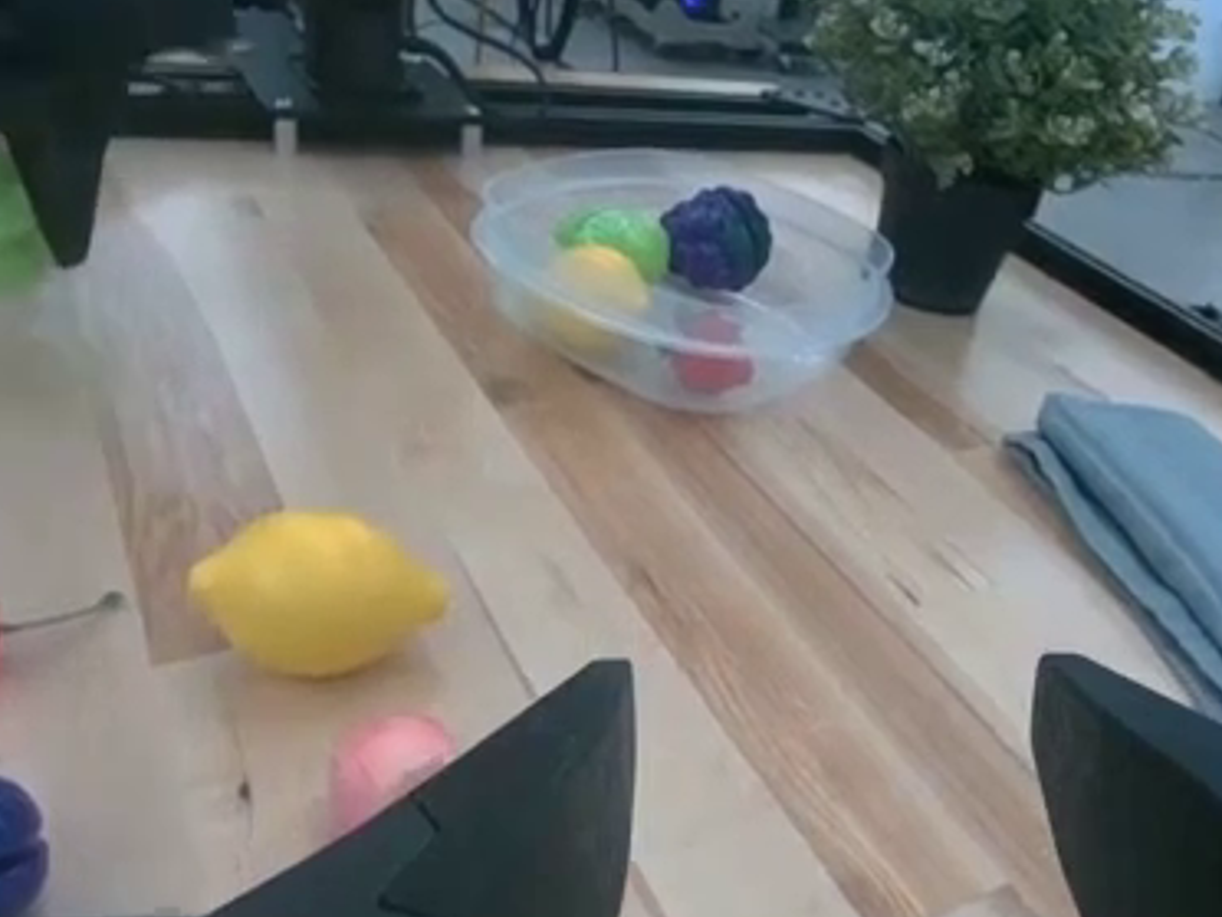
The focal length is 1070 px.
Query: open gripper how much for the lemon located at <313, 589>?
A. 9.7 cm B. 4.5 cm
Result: B
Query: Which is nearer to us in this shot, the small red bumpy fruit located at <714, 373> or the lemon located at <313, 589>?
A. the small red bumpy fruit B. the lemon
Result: B
